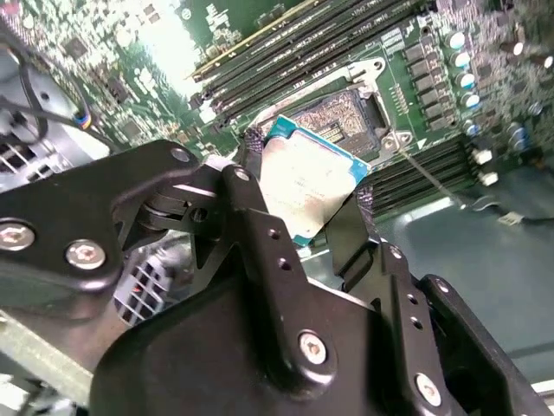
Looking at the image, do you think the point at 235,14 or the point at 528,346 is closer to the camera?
the point at 528,346

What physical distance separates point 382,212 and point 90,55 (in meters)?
0.235

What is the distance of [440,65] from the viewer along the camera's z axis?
213 millimetres

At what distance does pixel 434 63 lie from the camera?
0.695ft

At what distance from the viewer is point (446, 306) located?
104mm

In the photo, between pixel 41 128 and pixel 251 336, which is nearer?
pixel 251 336

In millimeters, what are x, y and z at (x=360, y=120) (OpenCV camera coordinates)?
(57, -58, 232)

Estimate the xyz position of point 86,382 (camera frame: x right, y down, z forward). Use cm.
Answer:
(-3.1, 2.9, 5.5)

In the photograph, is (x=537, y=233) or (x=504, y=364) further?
(x=537, y=233)

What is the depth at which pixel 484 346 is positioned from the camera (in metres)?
0.091

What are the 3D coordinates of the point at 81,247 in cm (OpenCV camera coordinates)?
(-3.5, 0.7, 6.1)

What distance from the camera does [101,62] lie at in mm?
220

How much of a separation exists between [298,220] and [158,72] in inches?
5.62

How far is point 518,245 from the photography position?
0.211m

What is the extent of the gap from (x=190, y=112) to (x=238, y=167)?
14.1cm

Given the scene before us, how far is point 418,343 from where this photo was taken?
0.255 feet

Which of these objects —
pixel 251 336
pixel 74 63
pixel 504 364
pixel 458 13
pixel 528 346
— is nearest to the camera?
pixel 251 336

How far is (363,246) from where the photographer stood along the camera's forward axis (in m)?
0.127

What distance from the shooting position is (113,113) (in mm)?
239

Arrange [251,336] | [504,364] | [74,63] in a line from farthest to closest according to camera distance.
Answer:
[74,63]
[504,364]
[251,336]

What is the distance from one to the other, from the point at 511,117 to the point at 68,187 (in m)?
0.264

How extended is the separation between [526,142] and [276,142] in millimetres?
198

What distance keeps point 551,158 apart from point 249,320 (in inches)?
10.68
